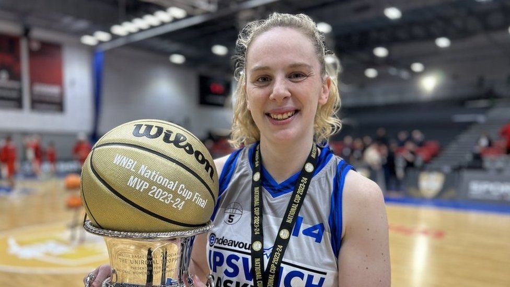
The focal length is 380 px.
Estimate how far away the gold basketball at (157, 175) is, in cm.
82.1
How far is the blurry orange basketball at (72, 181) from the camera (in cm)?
401.6
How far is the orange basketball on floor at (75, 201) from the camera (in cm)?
402.0
